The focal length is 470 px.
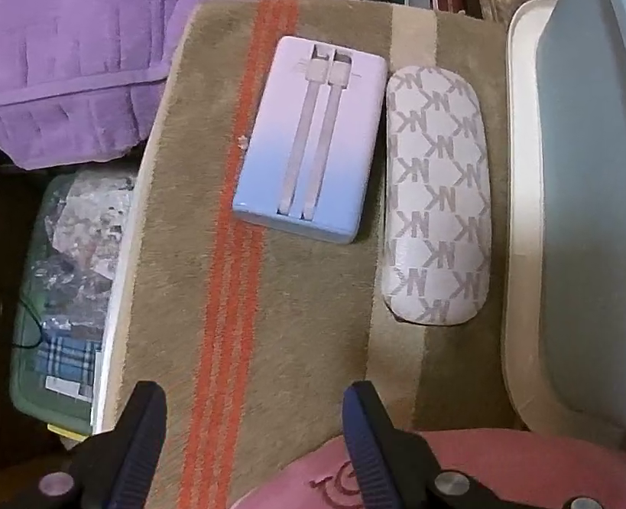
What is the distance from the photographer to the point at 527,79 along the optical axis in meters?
0.310

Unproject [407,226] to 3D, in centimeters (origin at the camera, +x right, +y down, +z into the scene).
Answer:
(5.1, -1.5, 25.1)

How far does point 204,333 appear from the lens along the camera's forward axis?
27.2 cm

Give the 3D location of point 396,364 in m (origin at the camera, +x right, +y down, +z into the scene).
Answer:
(0.051, 0.065, 0.275)

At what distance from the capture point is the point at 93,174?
636 mm

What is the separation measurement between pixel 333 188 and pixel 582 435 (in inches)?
9.12

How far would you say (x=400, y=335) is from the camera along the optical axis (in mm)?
278

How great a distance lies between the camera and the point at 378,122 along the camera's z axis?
0.274m

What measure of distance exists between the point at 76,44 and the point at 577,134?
50.9 centimetres

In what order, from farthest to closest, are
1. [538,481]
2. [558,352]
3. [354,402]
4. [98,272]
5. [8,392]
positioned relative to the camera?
1. [8,392]
2. [98,272]
3. [558,352]
4. [538,481]
5. [354,402]

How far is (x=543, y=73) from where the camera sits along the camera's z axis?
29.6cm

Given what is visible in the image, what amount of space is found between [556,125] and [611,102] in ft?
0.259

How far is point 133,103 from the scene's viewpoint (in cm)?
50.8

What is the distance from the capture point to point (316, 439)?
0.871ft

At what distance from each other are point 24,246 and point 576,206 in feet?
2.614

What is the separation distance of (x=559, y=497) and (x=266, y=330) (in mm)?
185

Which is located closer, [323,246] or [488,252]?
[488,252]

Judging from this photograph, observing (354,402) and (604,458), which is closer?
(354,402)

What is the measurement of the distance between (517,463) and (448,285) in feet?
0.341

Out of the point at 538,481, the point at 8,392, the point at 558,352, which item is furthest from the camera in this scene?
the point at 8,392

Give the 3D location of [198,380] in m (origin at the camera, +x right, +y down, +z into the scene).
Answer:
(-0.067, 0.075, 0.267)

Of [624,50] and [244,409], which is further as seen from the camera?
[244,409]

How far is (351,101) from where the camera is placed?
0.887ft
